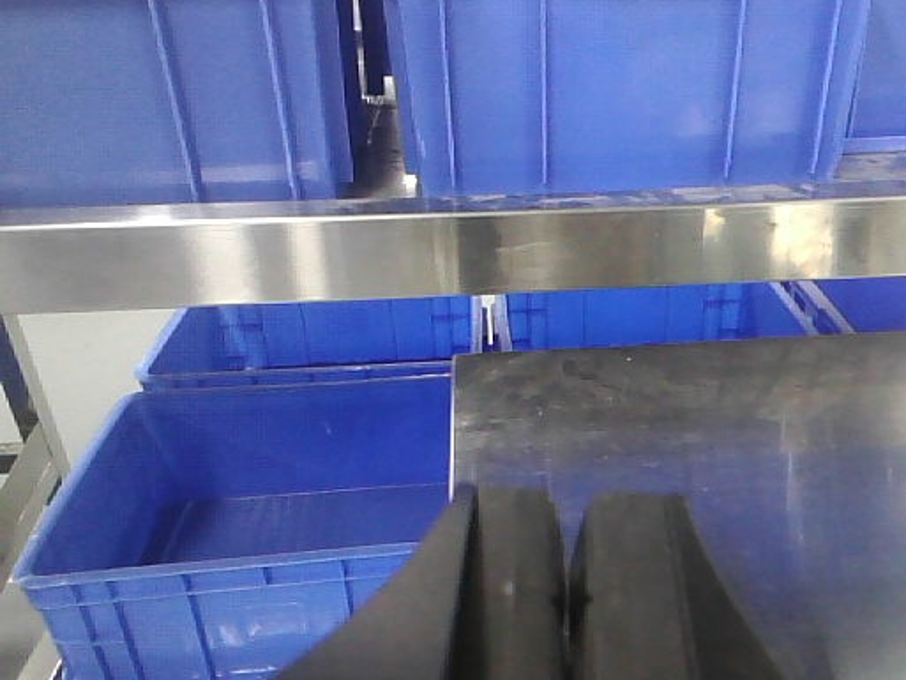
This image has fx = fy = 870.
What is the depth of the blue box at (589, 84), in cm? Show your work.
Actual span ~ 31.9 cm
Edge pixels: (398, 84), (853, 84)
Span in pixels = 853 - 398 = 455 px
Distance from the camera = focal length * actual span / span in pixels = 870 * 31.9 / 455 = 61.0 cm
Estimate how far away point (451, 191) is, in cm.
62.8
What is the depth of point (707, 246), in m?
0.595
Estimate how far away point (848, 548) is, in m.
0.437
